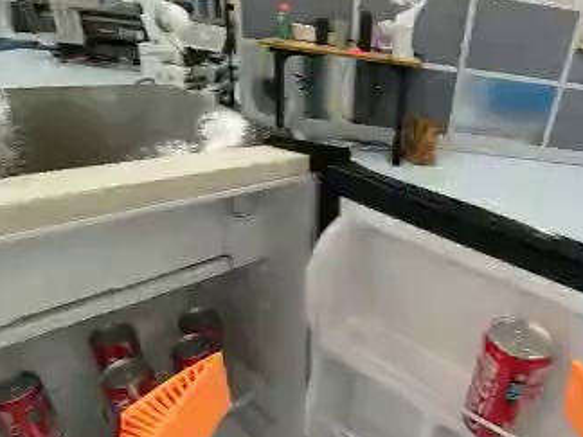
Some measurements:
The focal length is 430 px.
range the spot at pixel (265,254) to the open fridge door near (582,261):
0.400 m
est. distance the spot at pixel (425,428) to the spot at pixel (13,231):
0.369 m
the spot at pixel (425,428) observed depth:
0.386 m
camera proximity the open fridge door near (582,261) vs the spot at pixel (265,254):
the open fridge door near (582,261)
estimated depth of the spot at pixel (510,96):
3.324 m
range the spot at pixel (463,315) to the spot at pixel (510,96):
3.540 m
the spot at pixel (204,54) depth from viewpoint:
3.024 m
straight-line distance the spot at pixel (204,54) to the spot at pixel (405,92):
1.332 m
